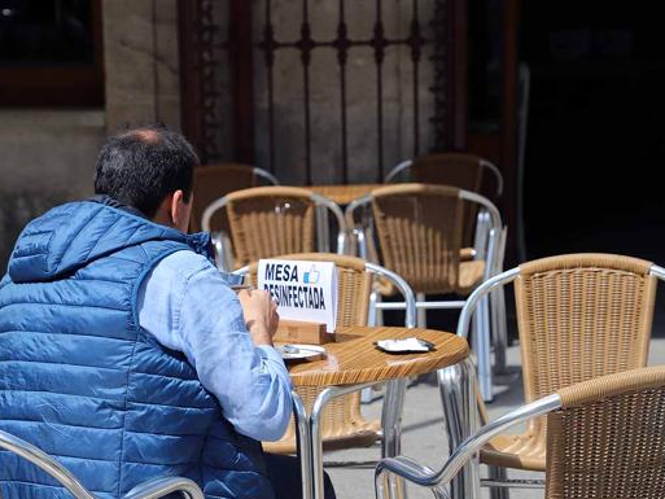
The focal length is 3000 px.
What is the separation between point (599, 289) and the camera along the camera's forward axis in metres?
7.48

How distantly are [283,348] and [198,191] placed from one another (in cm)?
640

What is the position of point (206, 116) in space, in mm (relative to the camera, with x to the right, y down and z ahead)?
(-590, -627, 14090)

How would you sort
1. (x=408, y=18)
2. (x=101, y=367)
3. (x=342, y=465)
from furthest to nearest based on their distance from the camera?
(x=408, y=18)
(x=342, y=465)
(x=101, y=367)

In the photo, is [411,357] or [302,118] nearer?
[411,357]

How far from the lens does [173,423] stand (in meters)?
5.30

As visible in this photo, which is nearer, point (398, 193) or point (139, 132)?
point (139, 132)

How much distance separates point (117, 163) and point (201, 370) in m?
0.56

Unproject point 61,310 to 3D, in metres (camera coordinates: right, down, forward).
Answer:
(-0.49, 0.11, 5.40)

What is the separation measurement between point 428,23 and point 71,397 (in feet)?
29.2

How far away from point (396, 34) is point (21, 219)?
199cm

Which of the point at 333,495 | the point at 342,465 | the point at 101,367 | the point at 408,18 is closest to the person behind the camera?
the point at 101,367

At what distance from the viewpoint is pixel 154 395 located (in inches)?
208

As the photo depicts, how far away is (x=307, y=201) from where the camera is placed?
11.3 metres

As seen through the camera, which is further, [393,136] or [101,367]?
[393,136]

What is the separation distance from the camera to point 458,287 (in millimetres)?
11371

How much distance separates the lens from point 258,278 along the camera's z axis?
22.8 ft

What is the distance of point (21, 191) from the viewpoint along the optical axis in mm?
14248

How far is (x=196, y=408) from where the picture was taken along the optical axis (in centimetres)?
535

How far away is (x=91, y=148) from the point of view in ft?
46.7

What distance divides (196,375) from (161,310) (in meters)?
0.14

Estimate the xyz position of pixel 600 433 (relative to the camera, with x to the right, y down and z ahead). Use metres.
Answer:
(0.44, 0.30, 4.92)

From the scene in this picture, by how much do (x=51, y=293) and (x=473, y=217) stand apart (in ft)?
27.1
